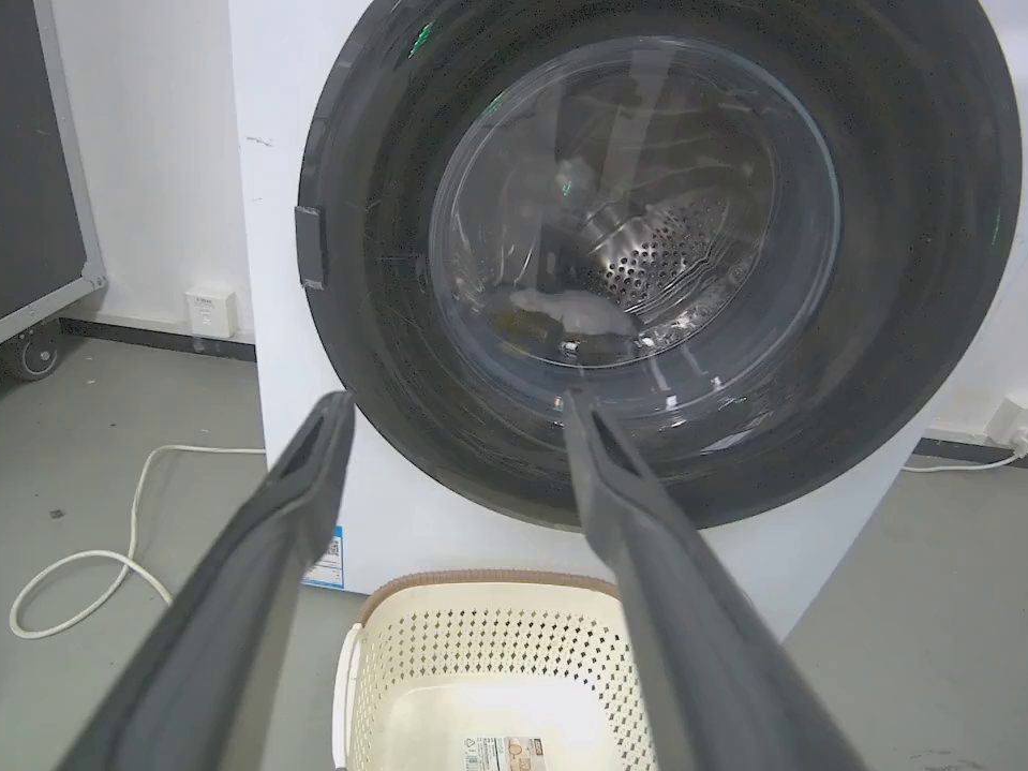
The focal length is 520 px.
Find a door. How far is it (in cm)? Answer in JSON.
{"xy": [907, 267], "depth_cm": 34.2}
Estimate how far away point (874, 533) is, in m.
0.846
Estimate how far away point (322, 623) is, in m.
0.633
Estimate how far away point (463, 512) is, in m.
0.551
